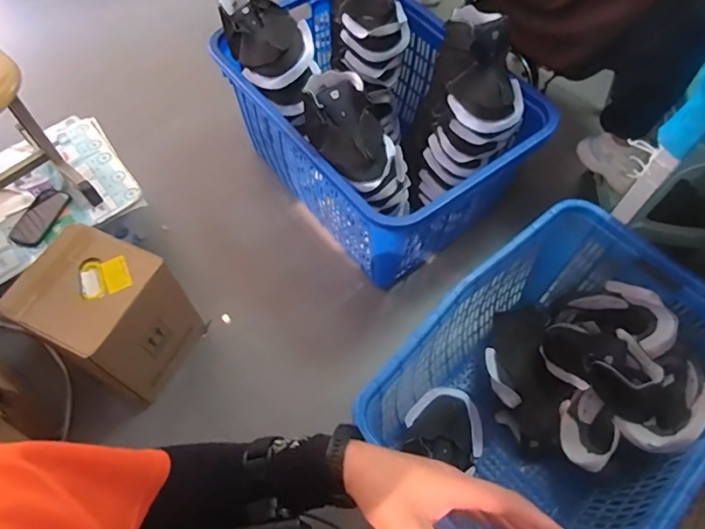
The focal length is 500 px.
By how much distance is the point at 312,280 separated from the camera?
145.4 centimetres

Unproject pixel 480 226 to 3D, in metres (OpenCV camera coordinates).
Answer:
(0.440, -0.129, 1.711)

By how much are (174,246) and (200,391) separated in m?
0.448

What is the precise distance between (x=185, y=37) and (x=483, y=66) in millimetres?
1477

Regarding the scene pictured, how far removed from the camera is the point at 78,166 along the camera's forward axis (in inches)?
53.82

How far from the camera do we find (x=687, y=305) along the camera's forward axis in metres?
1.061

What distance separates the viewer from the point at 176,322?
4.044 feet

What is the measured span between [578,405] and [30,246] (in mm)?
1385

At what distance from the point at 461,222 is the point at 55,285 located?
1030 mm

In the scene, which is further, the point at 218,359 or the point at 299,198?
the point at 299,198

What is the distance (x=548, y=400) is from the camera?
3.945 feet

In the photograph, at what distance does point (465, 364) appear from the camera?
4.333 feet

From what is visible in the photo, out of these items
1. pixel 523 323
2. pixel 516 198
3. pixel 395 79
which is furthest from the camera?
pixel 516 198

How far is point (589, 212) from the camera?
3.696 feet

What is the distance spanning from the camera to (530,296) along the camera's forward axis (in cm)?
136.7

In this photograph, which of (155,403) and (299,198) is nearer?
(155,403)

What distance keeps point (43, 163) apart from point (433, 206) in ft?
3.347

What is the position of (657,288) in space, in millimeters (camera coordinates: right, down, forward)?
(674, 53, 1094)

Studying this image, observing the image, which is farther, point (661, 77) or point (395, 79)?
point (395, 79)

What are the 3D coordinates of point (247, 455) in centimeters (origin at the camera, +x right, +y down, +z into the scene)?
(-9.3, 16.9, 43.8)

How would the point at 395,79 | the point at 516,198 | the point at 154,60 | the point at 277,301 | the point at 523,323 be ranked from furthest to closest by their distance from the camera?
the point at 154,60
the point at 516,198
the point at 395,79
the point at 277,301
the point at 523,323

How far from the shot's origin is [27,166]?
4.217 ft

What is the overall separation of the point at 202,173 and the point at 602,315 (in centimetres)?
121.9
